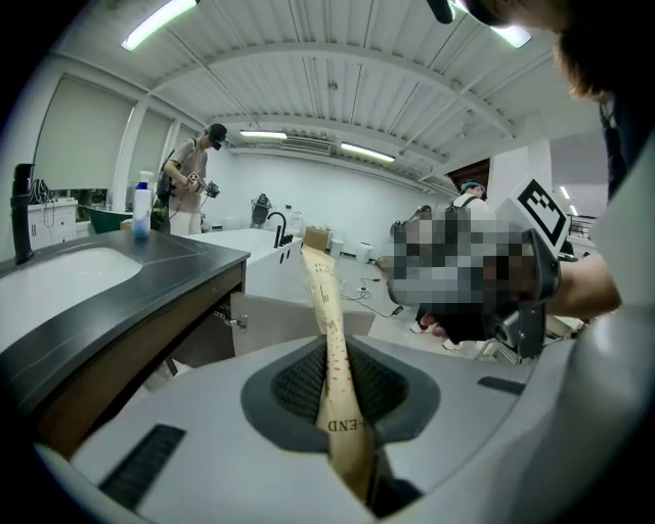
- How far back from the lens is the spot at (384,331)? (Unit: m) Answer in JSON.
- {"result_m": 1.42}
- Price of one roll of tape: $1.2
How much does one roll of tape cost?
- $1.2
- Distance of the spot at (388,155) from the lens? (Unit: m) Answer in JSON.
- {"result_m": 2.81}
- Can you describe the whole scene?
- A wrist or gripper camera looks out over a bright white room, with a long tan strip held between dark textured gripper pads in the foreground. A dark counter with a white basin is on the left, and several people are in the room, including one in a dark cap who is holding a device. Part of the view on the right is pixelated.
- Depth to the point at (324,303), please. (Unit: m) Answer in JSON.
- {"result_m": 0.12}
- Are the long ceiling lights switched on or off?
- Switched on
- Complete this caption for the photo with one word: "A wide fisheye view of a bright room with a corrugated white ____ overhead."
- Ceiling
